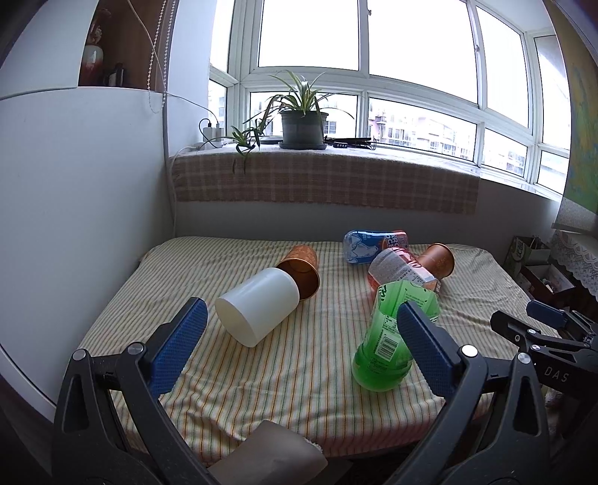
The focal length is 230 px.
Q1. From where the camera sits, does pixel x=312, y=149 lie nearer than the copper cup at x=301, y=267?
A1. no

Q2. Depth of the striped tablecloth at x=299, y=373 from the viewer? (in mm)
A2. 225 mm

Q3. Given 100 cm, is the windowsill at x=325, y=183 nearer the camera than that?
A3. yes

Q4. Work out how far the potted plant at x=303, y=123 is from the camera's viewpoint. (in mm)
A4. 590 mm

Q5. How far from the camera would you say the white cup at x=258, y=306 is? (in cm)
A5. 24.7 cm

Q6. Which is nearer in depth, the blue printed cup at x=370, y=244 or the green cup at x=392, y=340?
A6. the green cup

